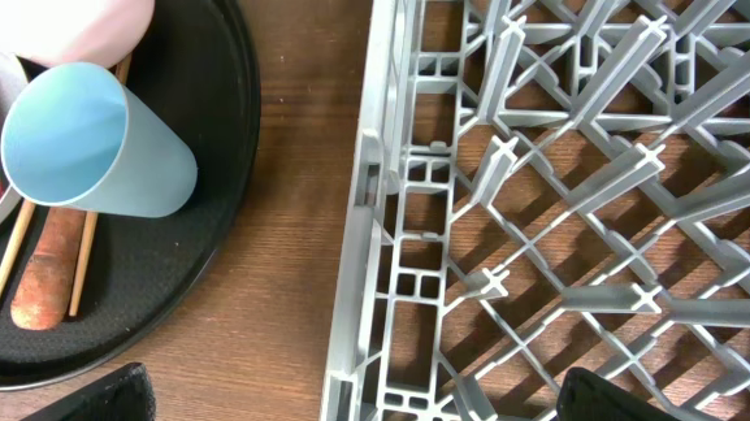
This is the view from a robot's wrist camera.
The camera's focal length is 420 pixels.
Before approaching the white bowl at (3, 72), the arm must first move 10.8 inches to the left and 2.0 inches up.
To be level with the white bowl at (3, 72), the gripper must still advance 10.9 inches.
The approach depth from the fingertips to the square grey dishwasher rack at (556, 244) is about 5.9 inches.
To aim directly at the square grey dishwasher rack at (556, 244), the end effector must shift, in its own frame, down.
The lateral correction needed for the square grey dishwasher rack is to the right.
